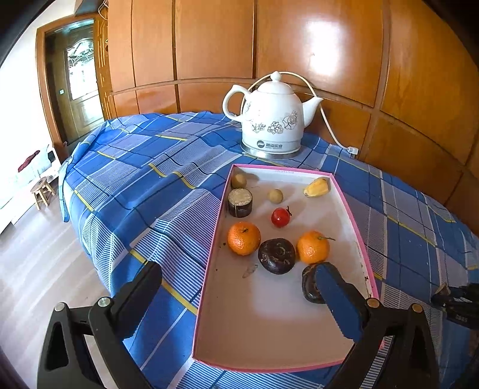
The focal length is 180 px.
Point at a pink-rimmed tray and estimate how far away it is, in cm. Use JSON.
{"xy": [257, 323], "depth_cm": 16.1}
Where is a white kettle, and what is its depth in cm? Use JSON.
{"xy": [273, 118], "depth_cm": 34.6}
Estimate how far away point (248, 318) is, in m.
0.17
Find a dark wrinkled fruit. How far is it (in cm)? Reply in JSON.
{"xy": [277, 254], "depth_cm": 19.4}
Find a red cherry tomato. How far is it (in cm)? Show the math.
Position in the image: (280, 216)
Edge pixels: (277, 207), (284, 226)
Size in the image = √((284 − 277)² + (226 − 207)²) = 20 px
Real size ≈ 2.7 cm
Depth = focal length × real size / size in the image = 180 × 2.7 / 20 = 24.3 cm
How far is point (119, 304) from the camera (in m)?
0.06
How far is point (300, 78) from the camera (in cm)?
41.4
